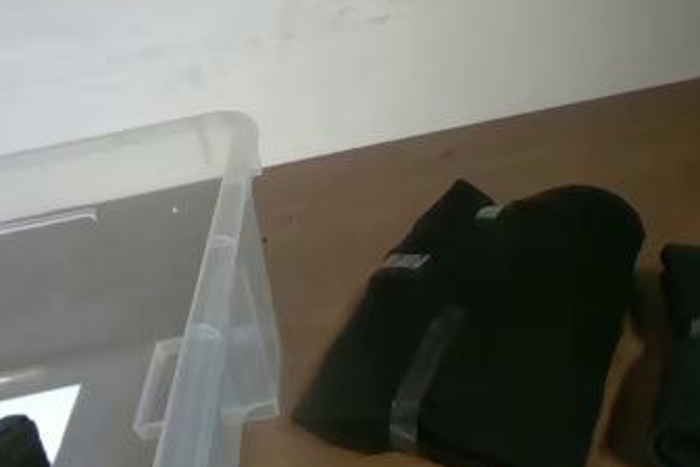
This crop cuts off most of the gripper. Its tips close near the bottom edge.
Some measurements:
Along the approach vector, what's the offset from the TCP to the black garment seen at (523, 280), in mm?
Looks like 219 millimetres.
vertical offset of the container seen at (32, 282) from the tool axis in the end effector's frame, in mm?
The gripper should go 130 millimetres down.
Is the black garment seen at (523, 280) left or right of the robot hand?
Hmm, right.
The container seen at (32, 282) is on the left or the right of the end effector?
The answer is left.
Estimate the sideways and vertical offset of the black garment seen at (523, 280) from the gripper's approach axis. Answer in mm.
Shift 77 millimetres right and 103 millimetres down.
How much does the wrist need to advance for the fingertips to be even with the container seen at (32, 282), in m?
Around 0.259 metres forward.
